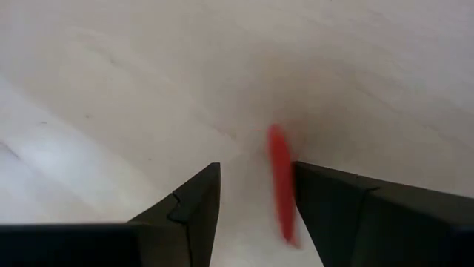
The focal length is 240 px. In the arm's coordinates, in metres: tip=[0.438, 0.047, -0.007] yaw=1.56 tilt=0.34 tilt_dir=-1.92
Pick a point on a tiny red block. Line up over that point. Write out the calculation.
Tiny red block: at (280, 185)
Going straight down, the gripper lands at: (259, 172)
Offset right in the picture ≈ 0.009 m
Offset up in the picture ≈ -0.005 m
Picture right, in the arm's axes = (cos(yaw), sin(yaw)) = (cos(1.56), sin(1.56)) = (0.011, 1.000)
Picture up, in the arm's axes = (-sin(yaw), cos(yaw)) = (-1.000, 0.011)
Move = offset right × picture right + offset up × picture up = 0.009 × (0.011, 1.000) + (-0.005) × (-1.000, 0.011) = (0.005, 0.009) m
Goal = tip + move = (0.438, 0.047) + (0.005, 0.009) = (0.443, 0.056) m
Length of the move = √(0.005² + 0.009²) = 0.010 m
Lined up to begin with (within 0.02 m)? 0.010 < 0.02, so yes
